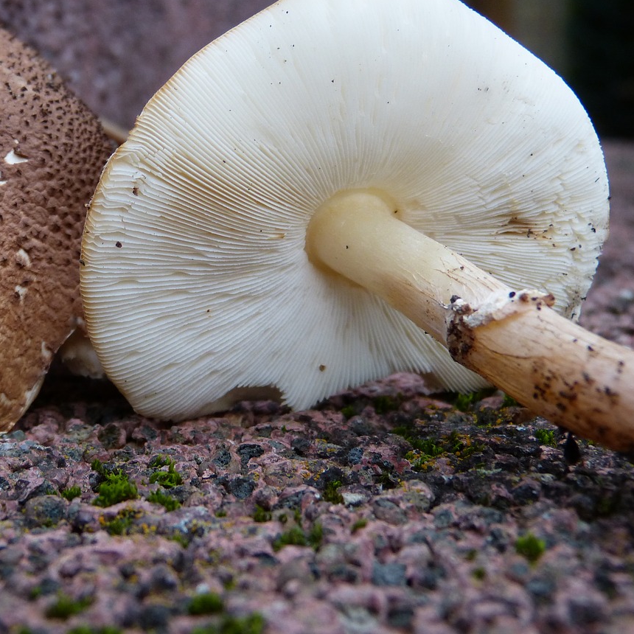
To fit around the white mushroom cap rim at [303, 147], the fingers should spread 7.9 cm.
